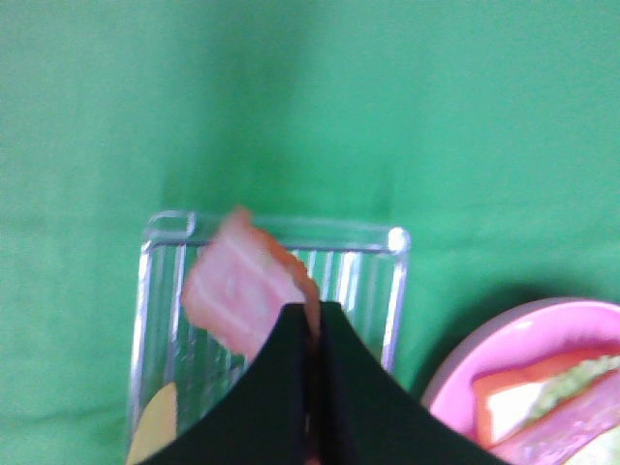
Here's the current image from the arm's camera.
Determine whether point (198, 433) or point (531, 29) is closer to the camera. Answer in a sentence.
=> Of point (198, 433) and point (531, 29), nearest the camera position is point (198, 433).
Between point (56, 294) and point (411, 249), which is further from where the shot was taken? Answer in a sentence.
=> As for point (411, 249) and point (56, 294), the farther away is point (411, 249).
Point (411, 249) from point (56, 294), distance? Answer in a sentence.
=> The Euclidean distance from point (411, 249) to point (56, 294) measures 21.2 cm.
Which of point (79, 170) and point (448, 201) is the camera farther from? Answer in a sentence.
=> Of point (79, 170) and point (448, 201), the one with the larger depth is point (448, 201).
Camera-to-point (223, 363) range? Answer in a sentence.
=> Looking through the camera, point (223, 363) is about 29.1 cm away.
